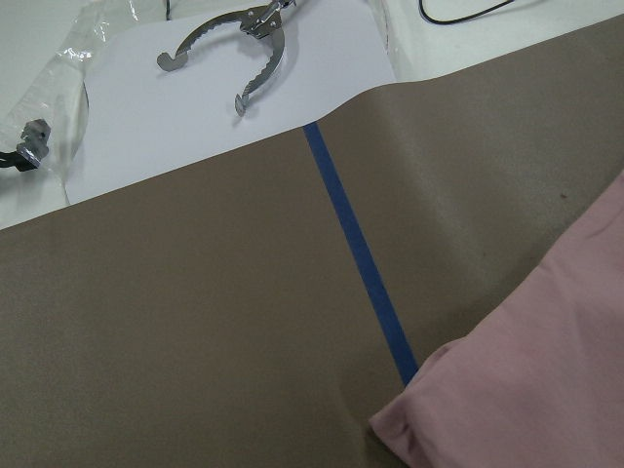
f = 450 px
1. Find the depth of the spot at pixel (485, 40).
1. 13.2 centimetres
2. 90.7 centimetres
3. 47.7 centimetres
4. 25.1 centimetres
3.
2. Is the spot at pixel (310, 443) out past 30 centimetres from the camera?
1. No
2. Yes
1.
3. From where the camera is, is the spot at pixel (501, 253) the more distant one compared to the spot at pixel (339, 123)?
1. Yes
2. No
2.
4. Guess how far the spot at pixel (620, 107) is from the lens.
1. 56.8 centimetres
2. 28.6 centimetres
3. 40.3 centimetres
2.
